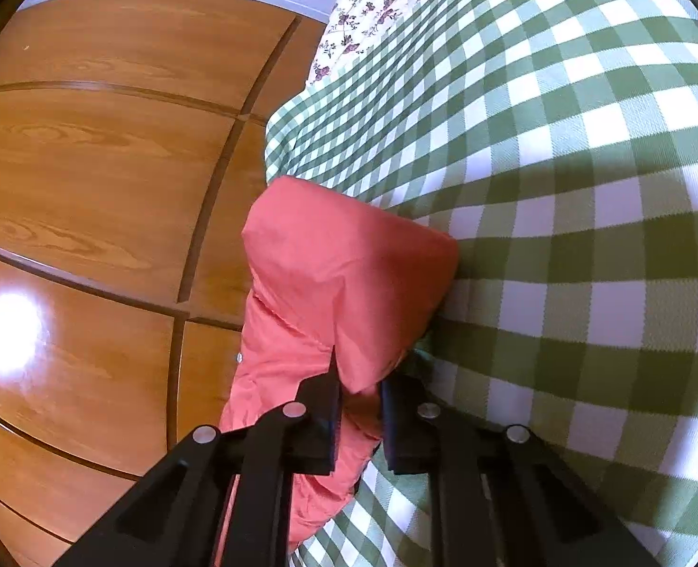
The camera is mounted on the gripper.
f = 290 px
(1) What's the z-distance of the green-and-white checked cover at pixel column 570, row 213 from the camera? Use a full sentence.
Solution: Seen from the camera, the green-and-white checked cover at pixel column 570, row 213 lies at a depth of 69 millimetres.
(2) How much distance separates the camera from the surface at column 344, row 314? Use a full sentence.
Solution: The surface at column 344, row 314 sits 96 millimetres from the camera.
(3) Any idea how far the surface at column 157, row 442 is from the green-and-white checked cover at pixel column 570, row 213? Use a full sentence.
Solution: Between the surface at column 157, row 442 and the green-and-white checked cover at pixel column 570, row 213, the distance is 592 millimetres.
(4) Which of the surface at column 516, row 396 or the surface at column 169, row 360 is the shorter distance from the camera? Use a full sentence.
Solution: Between the surface at column 516, row 396 and the surface at column 169, row 360, the one that comes first in depth is the surface at column 516, row 396.
